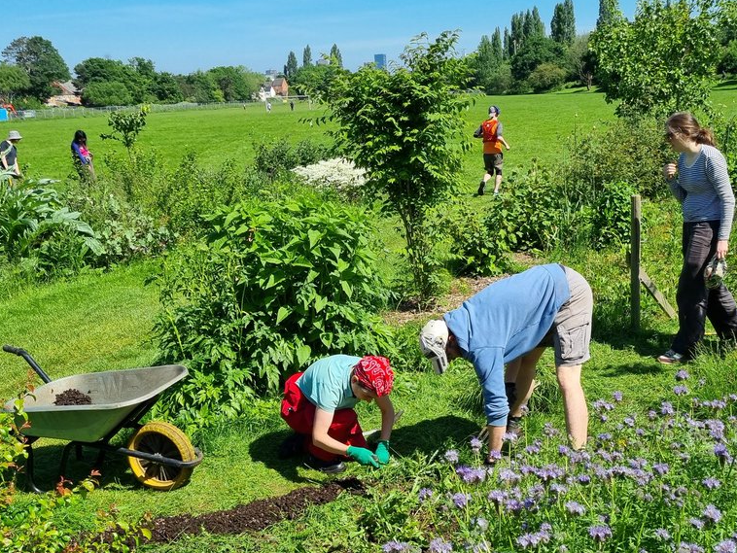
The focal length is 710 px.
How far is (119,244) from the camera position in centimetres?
1110

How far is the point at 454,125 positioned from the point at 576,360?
154 inches

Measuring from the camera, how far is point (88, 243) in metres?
10.8

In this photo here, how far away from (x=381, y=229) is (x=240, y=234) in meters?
6.66

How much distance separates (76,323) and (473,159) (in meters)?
14.4

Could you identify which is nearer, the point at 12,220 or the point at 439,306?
the point at 439,306

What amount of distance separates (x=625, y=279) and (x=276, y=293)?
3.78 m

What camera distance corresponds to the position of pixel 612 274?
750cm

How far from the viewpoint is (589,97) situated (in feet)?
166

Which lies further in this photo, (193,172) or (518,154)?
(518,154)

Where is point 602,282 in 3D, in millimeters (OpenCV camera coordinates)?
(2479, 63, 7350)

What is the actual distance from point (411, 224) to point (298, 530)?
441 cm

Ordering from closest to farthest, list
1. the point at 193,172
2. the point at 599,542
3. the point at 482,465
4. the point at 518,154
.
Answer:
the point at 599,542, the point at 482,465, the point at 193,172, the point at 518,154

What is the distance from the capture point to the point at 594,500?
329 cm

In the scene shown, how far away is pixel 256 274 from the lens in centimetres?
569

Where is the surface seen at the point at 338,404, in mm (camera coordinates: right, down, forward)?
(-184, 836, 4716)

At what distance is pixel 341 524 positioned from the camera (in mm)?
4201

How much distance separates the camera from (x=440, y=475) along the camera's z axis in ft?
14.2

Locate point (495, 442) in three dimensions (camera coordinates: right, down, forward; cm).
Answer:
(71, 92, 391)

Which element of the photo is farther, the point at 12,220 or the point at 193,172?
the point at 193,172

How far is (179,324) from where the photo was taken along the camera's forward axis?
6.02 metres

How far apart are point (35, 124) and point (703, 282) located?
68.3 meters

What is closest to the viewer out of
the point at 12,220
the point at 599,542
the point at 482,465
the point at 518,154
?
the point at 599,542
